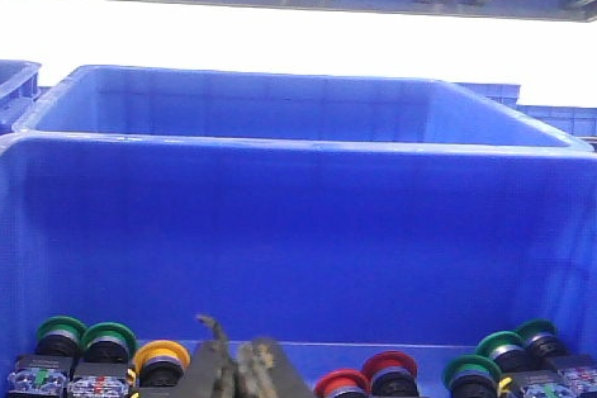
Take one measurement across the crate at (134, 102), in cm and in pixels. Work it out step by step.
Real span ≈ 41.7 cm
Edge pixels: (42, 97), (523, 117)
Span in the image = sqrt((523 - 42)^2 + (117 - 97)^2) = 481 px
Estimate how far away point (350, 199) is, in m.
0.434
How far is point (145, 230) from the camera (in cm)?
43.6
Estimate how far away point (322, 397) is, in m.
0.392
